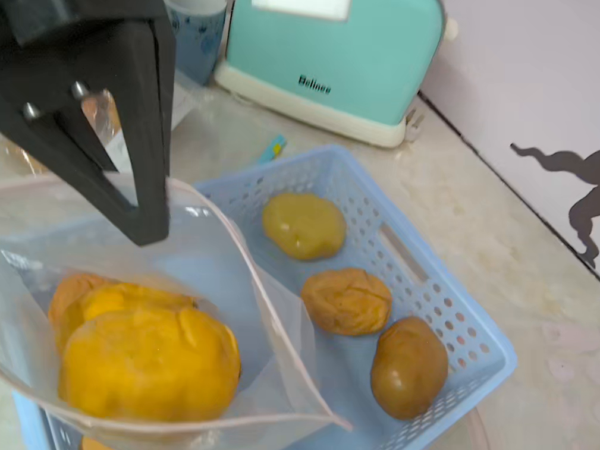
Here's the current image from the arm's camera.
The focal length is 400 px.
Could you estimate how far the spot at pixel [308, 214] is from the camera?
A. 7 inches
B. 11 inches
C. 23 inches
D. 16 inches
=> D
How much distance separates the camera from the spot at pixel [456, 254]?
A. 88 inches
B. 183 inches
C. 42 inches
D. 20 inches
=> D
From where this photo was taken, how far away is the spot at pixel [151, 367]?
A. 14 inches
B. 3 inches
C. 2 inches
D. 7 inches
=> D
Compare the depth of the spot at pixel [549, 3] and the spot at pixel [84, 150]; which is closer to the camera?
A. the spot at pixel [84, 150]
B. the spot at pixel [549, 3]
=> A
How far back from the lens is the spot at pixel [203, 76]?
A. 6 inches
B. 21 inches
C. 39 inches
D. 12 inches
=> B
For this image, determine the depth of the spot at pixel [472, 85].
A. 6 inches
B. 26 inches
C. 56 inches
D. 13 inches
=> B
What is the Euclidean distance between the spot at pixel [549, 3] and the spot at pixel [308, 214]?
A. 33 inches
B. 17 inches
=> B
